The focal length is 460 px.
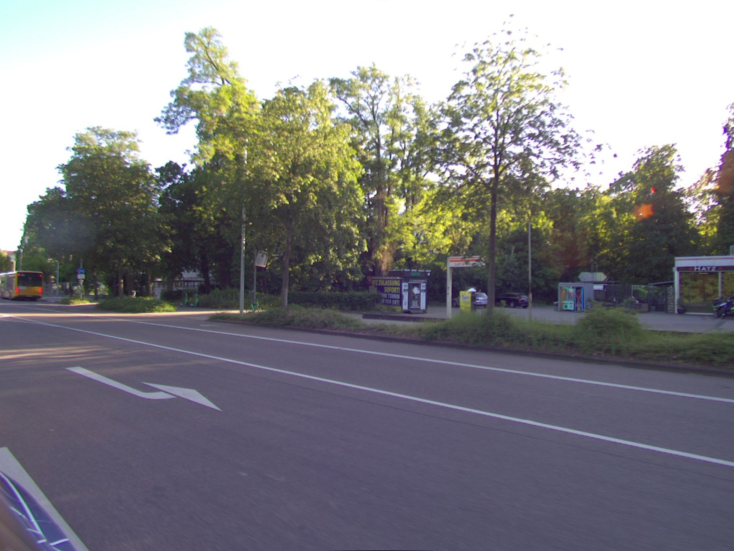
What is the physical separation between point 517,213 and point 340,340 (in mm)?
6943

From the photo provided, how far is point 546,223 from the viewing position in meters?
13.6

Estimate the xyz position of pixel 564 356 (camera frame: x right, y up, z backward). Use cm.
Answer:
(485, -192, -1104)

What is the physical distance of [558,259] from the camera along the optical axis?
50.3m

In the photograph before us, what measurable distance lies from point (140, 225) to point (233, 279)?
24.8 feet

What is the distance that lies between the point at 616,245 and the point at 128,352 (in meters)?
53.3

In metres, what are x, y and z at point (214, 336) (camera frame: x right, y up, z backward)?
(-5.02, -1.95, -15.34)

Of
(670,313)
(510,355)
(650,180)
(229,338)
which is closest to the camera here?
(510,355)

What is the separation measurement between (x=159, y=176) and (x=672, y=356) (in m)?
42.2

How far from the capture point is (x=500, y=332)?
12.6m

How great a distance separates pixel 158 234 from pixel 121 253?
458 centimetres

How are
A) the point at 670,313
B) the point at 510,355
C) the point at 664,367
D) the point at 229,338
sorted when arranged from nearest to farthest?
the point at 664,367
the point at 510,355
the point at 229,338
the point at 670,313

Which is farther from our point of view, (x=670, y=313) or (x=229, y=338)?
(x=670, y=313)

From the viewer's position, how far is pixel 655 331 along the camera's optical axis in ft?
37.5

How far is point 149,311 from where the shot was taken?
2988cm

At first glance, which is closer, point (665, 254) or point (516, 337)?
point (516, 337)

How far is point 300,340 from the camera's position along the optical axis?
583 inches

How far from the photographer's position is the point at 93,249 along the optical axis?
3202 cm

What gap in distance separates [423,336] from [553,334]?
3.84 m

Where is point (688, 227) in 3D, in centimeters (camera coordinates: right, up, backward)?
(3527, 503, -4884)

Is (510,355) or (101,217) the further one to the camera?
(101,217)

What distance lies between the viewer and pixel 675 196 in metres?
47.3

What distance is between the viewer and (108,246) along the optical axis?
1213 inches
